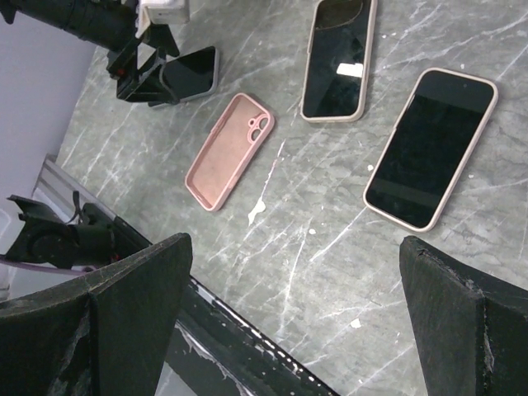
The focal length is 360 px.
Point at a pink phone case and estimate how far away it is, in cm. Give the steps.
Pixel: (242, 127)
Edge pixels: (196, 199), (258, 103)
Size in pixels = √((258 - 196)² + (199 - 103)²) = 114 px
Real size ≈ 15.4 cm
Distance from the camera = focal length · real size / size in pixels = 360 · 15.4 / 114 = 48.6 cm
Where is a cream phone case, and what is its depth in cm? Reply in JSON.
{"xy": [388, 216], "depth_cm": 34.8}
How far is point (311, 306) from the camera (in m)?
0.389
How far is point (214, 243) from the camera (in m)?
0.469
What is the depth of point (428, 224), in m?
0.328
